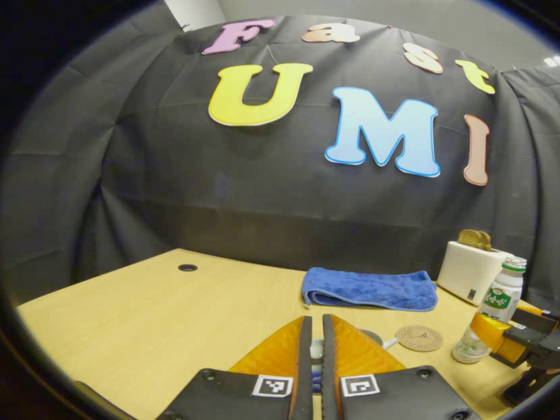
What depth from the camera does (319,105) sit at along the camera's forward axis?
2.128 ft

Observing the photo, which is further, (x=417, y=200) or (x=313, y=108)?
(x=313, y=108)

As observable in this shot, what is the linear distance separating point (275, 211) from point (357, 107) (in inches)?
19.48

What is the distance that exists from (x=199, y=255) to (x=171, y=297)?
1.108 ft

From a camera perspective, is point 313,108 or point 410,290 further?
point 313,108

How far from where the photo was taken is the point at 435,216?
0.581 meters

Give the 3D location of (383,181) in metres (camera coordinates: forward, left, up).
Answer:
(0.613, -0.323, 0.108)

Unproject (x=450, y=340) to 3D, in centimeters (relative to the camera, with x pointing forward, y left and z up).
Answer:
(22.9, -31.0, -28.0)

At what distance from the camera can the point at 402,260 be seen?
0.606 metres

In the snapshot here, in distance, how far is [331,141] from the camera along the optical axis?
2.100 ft

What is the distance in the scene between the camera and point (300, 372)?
66 mm

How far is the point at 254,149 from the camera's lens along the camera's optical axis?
2.209ft

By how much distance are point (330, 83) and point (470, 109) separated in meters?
0.621

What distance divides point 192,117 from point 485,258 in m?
1.052

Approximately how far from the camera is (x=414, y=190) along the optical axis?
0.593 metres

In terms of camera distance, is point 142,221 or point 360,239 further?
point 142,221

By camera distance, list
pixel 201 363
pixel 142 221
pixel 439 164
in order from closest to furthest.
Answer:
1. pixel 201 363
2. pixel 439 164
3. pixel 142 221

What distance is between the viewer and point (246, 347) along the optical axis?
0.260 metres

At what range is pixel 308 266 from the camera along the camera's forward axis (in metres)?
0.666

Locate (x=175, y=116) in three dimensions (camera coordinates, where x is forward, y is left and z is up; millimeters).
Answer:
(667, 409, 398)

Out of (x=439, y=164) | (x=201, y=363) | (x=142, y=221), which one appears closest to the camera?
(x=201, y=363)

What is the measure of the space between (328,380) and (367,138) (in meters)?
0.708

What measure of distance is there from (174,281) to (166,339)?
0.249 metres
